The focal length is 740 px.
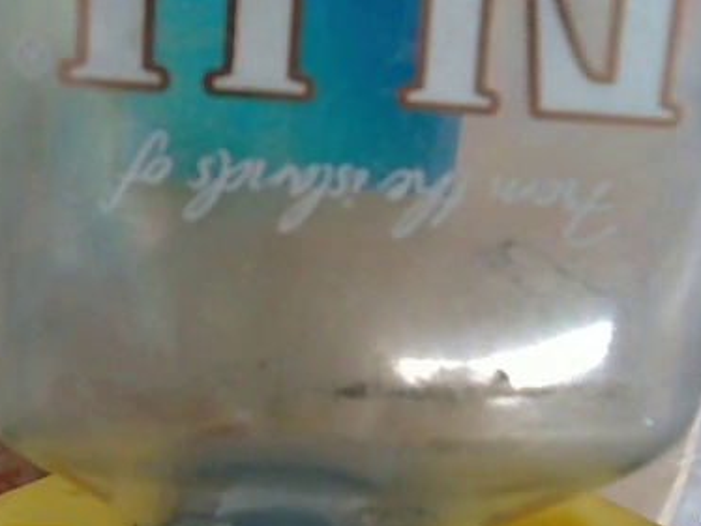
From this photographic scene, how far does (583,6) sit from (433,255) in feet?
0.07

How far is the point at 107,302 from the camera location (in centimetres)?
5.7

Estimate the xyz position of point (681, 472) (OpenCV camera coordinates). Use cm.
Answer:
(7.3, 4.6, 17.3)

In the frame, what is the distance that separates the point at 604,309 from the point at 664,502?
0.411ft

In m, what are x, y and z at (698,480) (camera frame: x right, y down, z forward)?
(0.077, 0.048, 0.175)

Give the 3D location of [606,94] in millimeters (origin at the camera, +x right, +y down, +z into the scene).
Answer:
(20, -13, 58)

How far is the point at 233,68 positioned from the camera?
0.05m

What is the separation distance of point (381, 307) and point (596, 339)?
0.062ft

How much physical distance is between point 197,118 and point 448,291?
0.077 ft

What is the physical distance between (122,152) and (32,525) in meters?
0.04

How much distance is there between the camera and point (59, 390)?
0.06 m

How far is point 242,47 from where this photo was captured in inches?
2.06

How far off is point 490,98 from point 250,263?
0.02 meters

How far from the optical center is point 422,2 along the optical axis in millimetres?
53

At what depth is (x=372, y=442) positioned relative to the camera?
0.06 metres

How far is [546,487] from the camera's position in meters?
0.07

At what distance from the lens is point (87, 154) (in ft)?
0.18

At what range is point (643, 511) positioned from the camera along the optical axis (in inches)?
6.65
